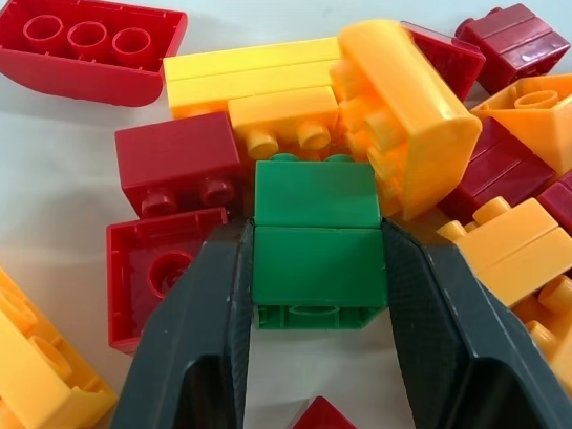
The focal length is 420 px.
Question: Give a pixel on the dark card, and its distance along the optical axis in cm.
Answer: I can't answer that: there isn't a dark card in the photo.

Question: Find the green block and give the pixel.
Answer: x=317, y=241

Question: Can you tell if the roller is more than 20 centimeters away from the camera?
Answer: The camera can't see the roller from here.

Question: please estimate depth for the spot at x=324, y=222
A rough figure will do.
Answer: Maybe 9 centimeters.

